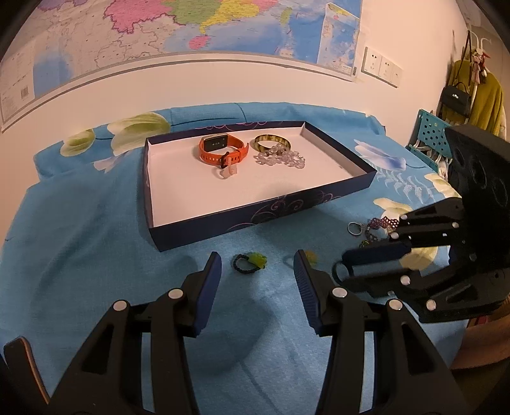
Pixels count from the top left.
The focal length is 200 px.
Question: Would you say the orange watch is wider than 100 mm?
[A] No [B] Yes
Answer: [A] No

Question: In terms of depth, which comes first from the camera: the orange watch or the shallow white-lined box tray?
[A] the shallow white-lined box tray [B] the orange watch
Answer: [A] the shallow white-lined box tray

